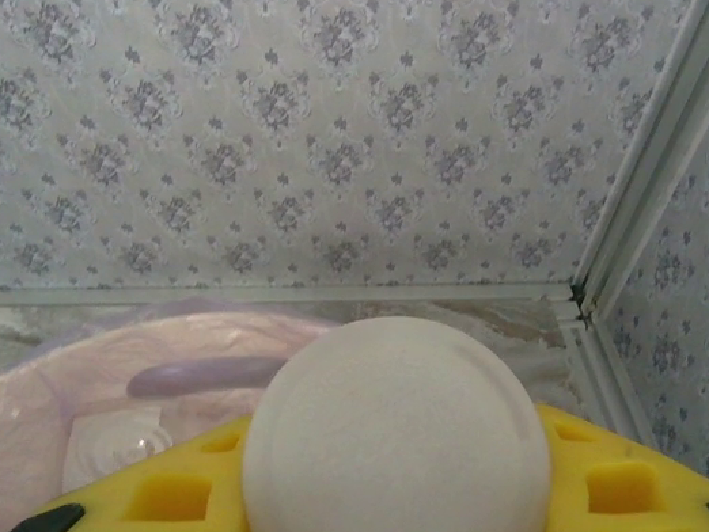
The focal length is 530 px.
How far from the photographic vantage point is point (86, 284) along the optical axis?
64.8cm

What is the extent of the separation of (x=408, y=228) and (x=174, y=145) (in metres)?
0.256

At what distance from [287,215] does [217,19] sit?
0.212m

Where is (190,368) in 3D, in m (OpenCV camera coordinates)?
(-0.065, 0.041, 0.218)

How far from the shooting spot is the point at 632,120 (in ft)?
1.627

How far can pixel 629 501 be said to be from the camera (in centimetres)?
7.2

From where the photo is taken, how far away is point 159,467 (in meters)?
0.074

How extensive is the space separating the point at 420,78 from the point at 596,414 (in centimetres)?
37.4

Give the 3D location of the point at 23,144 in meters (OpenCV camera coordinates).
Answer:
(-0.310, -0.115, 0.509)

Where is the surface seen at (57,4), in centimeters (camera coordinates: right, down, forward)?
(-23.2, -20.5, 41.8)

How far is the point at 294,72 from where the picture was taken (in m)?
0.460

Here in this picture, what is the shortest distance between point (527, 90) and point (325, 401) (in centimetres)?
46.9

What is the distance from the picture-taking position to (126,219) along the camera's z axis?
577mm

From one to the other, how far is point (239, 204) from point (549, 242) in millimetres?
356

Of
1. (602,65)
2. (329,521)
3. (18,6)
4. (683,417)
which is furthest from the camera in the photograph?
(683,417)

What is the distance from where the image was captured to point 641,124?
496mm

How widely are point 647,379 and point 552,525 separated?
1.947ft

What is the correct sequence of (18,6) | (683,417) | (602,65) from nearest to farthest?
(18,6) < (602,65) < (683,417)

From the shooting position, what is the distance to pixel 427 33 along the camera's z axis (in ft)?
1.428

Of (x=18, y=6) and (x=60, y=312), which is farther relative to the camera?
(x=60, y=312)

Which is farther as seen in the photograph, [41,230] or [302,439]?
[41,230]

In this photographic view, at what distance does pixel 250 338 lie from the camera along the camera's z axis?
225 millimetres
